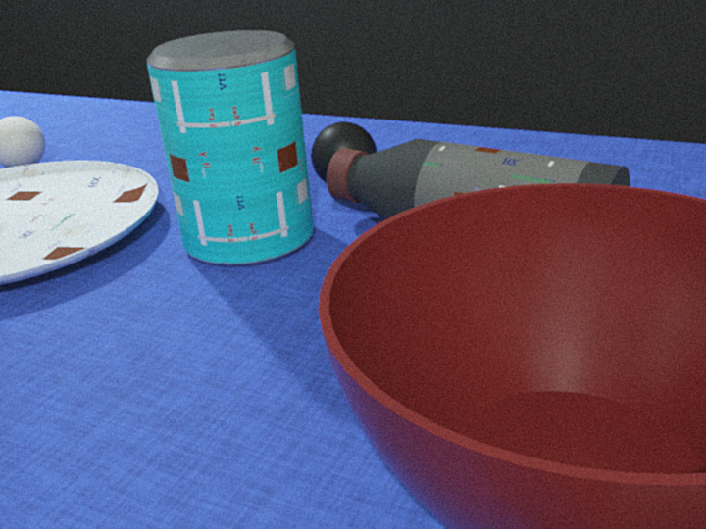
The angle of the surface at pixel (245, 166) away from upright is 0°.
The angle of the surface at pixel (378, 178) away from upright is 25°.
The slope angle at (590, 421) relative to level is 0°.
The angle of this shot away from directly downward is 62°.
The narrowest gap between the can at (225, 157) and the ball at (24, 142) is 190 millimeters.
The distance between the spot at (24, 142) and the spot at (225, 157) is 256 millimeters.
